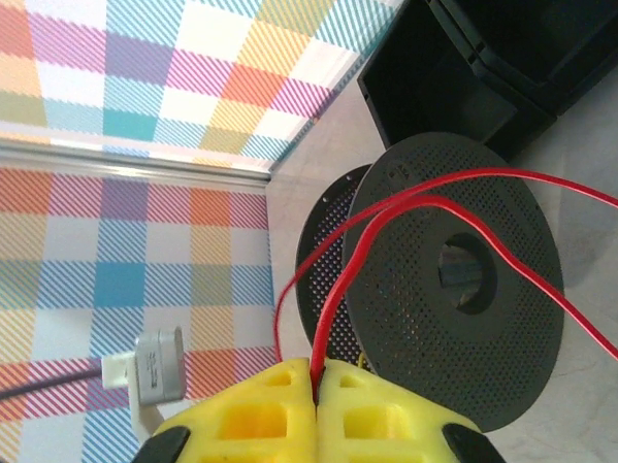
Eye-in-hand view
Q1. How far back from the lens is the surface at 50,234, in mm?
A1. 742 mm

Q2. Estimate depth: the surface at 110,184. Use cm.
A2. 82.1 cm

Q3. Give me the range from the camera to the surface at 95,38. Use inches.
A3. 21.3 in

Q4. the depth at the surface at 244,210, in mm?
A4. 937 mm

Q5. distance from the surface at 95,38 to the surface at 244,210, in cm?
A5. 47.1 cm

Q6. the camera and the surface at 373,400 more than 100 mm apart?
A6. no

